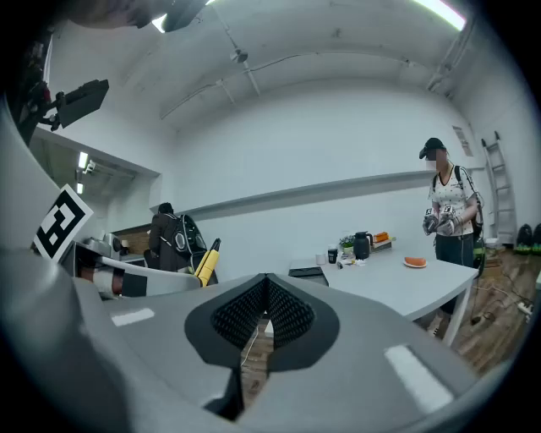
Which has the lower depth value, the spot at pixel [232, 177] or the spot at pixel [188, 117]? the spot at pixel [232, 177]
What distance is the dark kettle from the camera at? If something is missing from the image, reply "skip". 0.94 m
